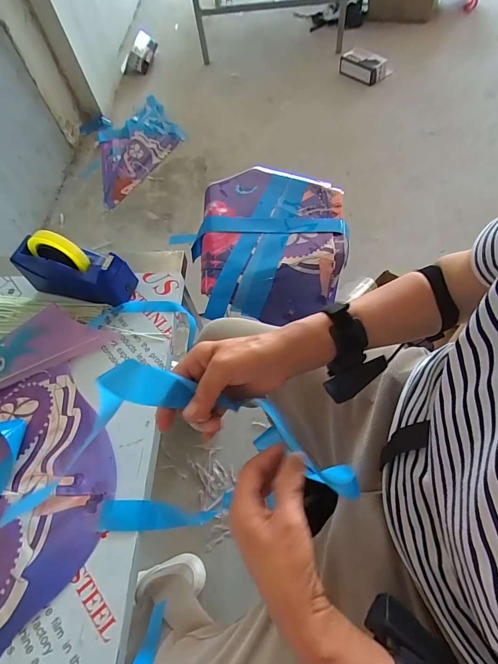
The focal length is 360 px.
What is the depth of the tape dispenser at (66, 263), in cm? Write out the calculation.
Edges: (15, 250), (133, 293)
Physical span ~ 23.3 cm
Span in pixels = sqrt((133 - 15)**2 + (293 - 250)**2) = 126 px
Distance = focal length * physical span / span in pixels = 360 * 23.3 / 126 = 66.6 cm
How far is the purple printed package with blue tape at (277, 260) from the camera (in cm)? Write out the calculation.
Edges: (191, 246), (349, 246)
Physical span ~ 35.9 cm
Span in pixels = 349 - 191 = 158 px
Distance = focal length * physical span / span in pixels = 360 * 35.9 / 158 = 81.8 cm
